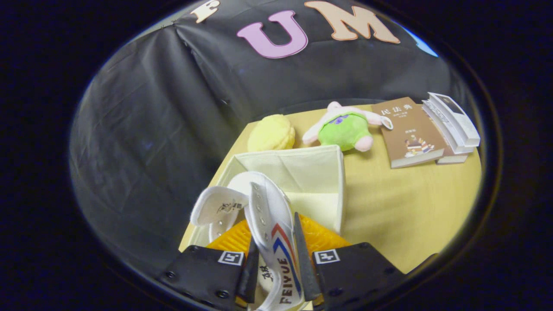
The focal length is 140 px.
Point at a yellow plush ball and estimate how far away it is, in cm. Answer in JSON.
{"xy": [271, 133], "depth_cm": 40.7}
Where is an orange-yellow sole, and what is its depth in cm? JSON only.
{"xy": [319, 237], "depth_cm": 9.4}
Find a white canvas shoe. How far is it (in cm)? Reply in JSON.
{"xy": [268, 216], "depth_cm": 12.6}
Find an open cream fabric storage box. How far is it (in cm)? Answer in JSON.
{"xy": [317, 171], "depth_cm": 22.7}
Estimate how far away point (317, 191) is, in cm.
28.8
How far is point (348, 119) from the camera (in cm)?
29.3
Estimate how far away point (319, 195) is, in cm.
28.7
